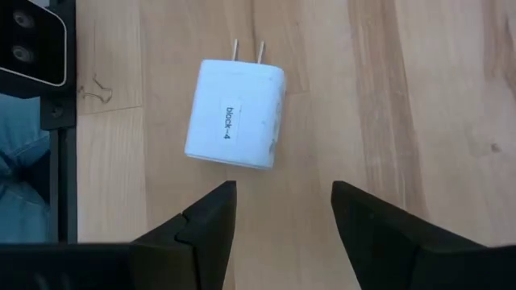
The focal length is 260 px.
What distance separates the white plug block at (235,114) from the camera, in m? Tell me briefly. The white plug block at (235,114) appears at a camera distance of 0.110 m.
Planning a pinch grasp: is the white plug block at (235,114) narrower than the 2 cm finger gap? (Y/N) N
